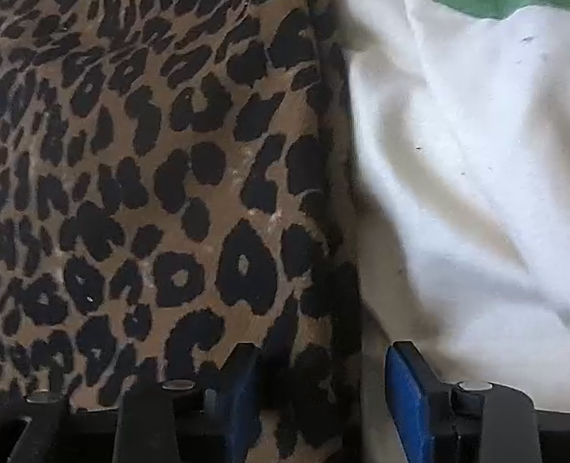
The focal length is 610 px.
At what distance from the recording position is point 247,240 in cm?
18.5

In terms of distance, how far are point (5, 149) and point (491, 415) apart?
278 mm

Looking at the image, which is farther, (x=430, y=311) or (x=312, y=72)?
(x=312, y=72)

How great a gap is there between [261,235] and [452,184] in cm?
5.7

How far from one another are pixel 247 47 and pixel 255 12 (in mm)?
15

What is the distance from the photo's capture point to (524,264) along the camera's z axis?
136 mm

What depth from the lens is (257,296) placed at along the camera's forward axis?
0.581 feet

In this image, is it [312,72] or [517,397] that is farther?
[312,72]

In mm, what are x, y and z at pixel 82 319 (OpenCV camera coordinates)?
(-80, 35, 234)

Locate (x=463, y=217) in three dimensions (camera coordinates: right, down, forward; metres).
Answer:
(0.044, -0.003, 0.149)

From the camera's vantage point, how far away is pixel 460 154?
156mm

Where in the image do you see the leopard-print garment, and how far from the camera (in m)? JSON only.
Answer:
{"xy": [141, 116], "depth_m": 0.223}

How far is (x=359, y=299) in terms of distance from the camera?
15.9 centimetres

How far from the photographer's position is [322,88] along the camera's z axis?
0.178 metres

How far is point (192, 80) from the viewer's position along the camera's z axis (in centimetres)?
21.2

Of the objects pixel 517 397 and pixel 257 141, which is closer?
pixel 517 397

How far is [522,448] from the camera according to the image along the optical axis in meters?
0.073

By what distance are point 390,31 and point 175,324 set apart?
0.116m
